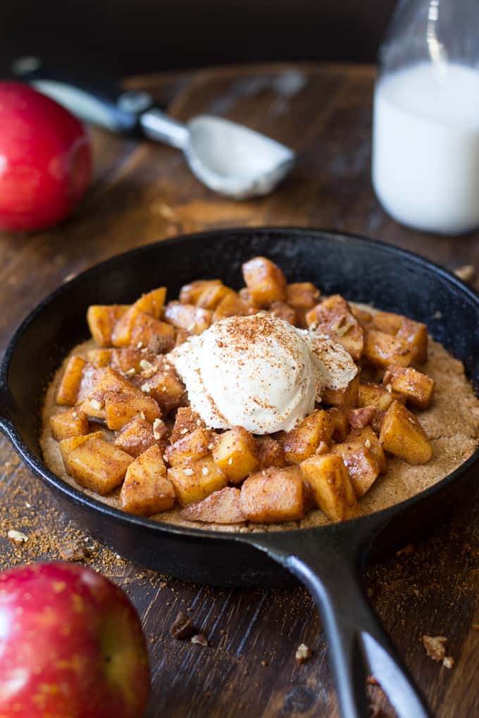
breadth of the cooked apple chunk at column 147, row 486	1.9 centimetres
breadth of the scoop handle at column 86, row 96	2.8 centimetres
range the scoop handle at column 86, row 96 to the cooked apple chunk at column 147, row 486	33.6 centimetres
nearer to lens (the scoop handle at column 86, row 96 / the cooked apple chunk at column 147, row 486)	the cooked apple chunk
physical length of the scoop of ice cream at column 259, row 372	7.1 centimetres
